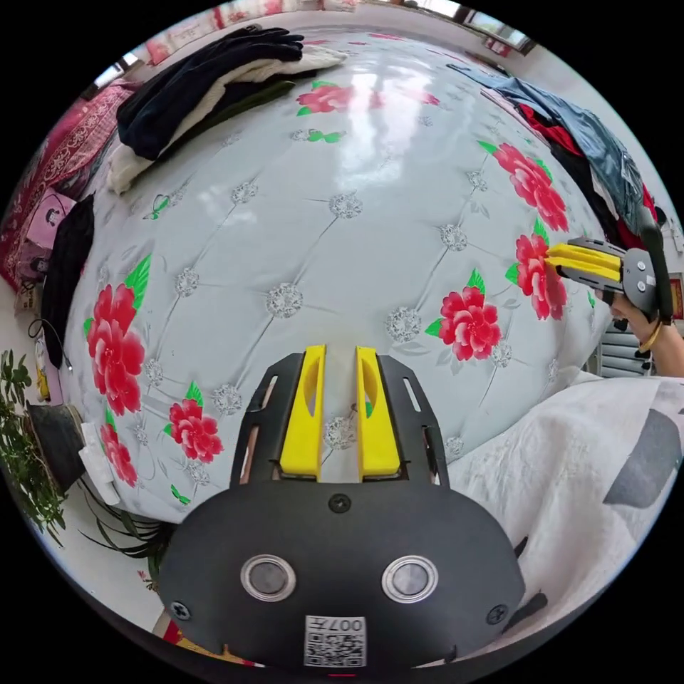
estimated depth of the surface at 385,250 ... 186 mm
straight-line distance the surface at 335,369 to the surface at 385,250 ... 129 mm
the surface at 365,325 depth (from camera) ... 189 mm
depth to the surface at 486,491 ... 175 mm
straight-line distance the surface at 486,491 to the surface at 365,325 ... 260 mm
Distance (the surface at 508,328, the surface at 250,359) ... 293 mm
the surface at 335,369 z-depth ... 189 mm
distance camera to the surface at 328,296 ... 187 mm
